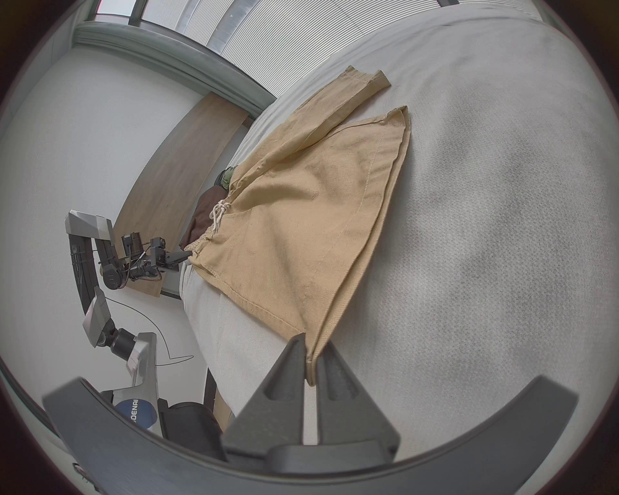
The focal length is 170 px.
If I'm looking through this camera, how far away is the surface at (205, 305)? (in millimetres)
341 millimetres
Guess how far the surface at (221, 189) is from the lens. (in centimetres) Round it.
58 centimetres
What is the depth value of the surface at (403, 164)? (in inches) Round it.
4 inches
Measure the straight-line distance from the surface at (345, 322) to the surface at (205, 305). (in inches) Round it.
14 inches
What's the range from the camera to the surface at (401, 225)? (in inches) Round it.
4 inches
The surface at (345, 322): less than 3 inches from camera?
no
